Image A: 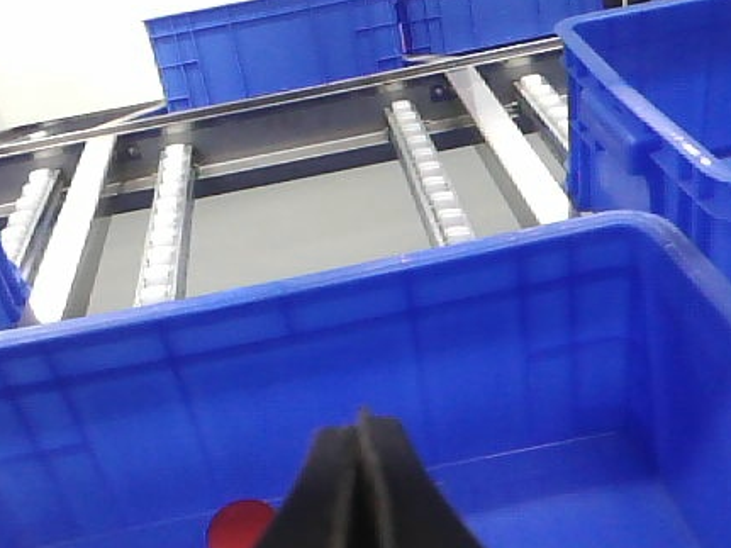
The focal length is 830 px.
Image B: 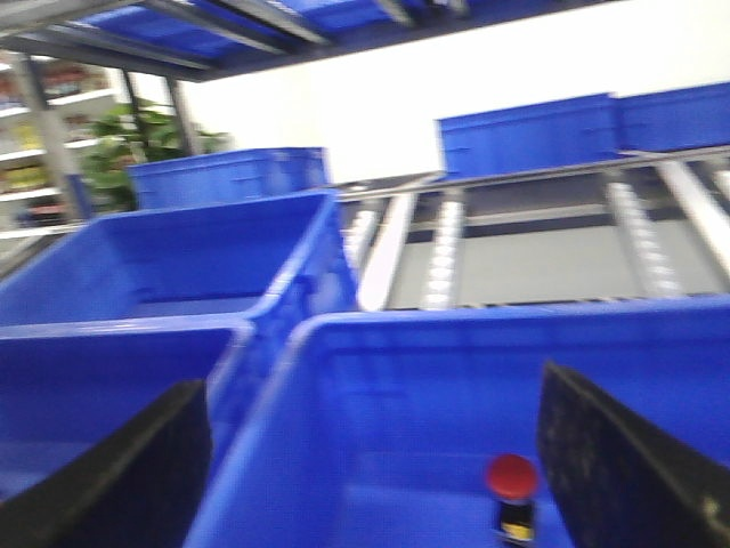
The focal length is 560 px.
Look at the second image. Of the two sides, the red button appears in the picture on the right.
